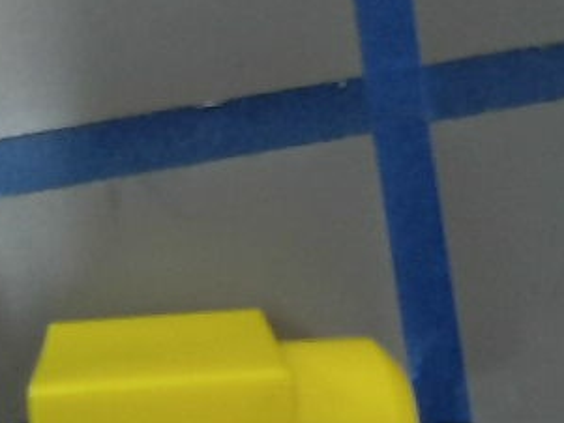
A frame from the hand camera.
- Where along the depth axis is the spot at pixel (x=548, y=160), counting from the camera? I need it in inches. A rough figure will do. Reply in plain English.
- The camera is separated from the spot at pixel (x=548, y=160) by 7 in.
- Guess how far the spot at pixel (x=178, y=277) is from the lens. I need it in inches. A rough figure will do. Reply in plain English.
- The spot at pixel (x=178, y=277) is at a depth of 7 in.
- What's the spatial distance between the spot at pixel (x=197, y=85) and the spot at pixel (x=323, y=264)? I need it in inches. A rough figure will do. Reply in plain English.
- The Euclidean distance from the spot at pixel (x=197, y=85) to the spot at pixel (x=323, y=264) measures 2 in.
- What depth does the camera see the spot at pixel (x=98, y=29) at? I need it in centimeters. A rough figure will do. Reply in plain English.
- Seen from the camera, the spot at pixel (x=98, y=29) lies at a depth of 16 cm.
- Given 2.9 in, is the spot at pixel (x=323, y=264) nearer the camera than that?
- no
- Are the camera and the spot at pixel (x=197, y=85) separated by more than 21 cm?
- no
